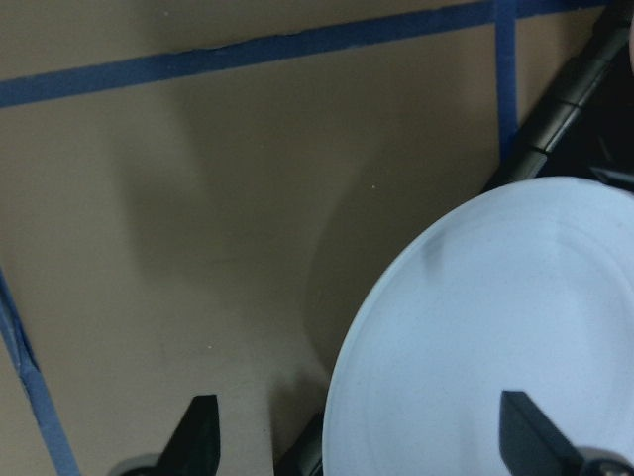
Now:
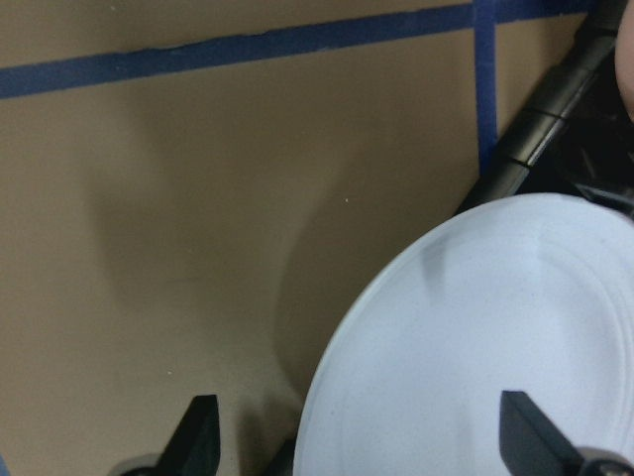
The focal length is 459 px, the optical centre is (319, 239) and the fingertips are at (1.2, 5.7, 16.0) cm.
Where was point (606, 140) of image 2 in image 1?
[623, 126]
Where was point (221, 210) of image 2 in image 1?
[257, 196]
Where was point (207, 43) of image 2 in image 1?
[248, 43]
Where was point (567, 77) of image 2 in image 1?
[584, 68]
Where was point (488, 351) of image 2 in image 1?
[509, 330]
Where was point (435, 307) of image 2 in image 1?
[452, 290]
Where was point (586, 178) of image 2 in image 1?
[601, 161]
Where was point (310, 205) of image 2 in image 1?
[340, 191]
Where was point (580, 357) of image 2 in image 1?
[600, 338]
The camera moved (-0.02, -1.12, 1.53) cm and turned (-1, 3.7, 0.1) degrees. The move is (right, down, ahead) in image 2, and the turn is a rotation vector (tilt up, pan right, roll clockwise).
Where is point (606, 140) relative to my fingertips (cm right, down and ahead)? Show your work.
In image 1: (623, 126)
Lens distortion: small
With the camera's turn undone = (623, 126) rotated by (1, -3.7, -0.1) degrees = (583, 122)
Parallax in x = 583 − 606 = -23 px
Pixels from centre = 583 − 319 = 264 px
Depth = (focal length × move right − pixels from centre × move ahead) / parallax = (459 × (-0.02) − 264 × 1.53) / (-23) = (-9.18 − 403.92) / (-23) = -413.1 / (-23) = 18.0 cm
Right of the camera = (x − centre x) × depth / focal length = (606 − 319) × 18.0 / 459 = 11.3 cm
Down from the camera = (y − centre y) × depth / focal length = (140 − 239) × 18.0 / 459 = -3.9 cm
Offset = (right, down, depth) − fingertips = (11.3, -3.9, 18.0) − (1.2, 5.7, 16.0) = (10.1, -9.6, 2.0) cm
Is that point where the fingertips would close? no
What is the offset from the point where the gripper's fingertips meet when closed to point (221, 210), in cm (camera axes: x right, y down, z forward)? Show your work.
In image 1: (257, 196)
Lens distortion: small
With the camera's turn undone = (257, 196) rotated by (1, -3.7, -0.1) degrees = (226, 188)
Parallax in y = 188 − 210 = -22 px
Pixels from centre = 188 − 239 = -51 px
Depth = (focal length × move down − pixels from centre × move ahead) / parallax = (459 × (-1.12) − (-51) × 1.53) / (-22) = (-514.08 − (-78.03)) / (-22) = -436.05 / (-22) = 19.8 cm
Right of the camera = (x − centre x) × depth / focal length = (221 − 319) × 19.8 / 459 = -4.2 cm
Down from the camera = (y − centre y) × depth / focal length = (210 − 239) × 19.8 / 459 = -1.3 cm
Offset = (right, down, depth) − fingertips = (-4.2, -1.3, 19.8) − (1.2, 5.7, 16.0) = (-5.4, -7.0, 3.8) cm
Is that point where the fingertips would close? no
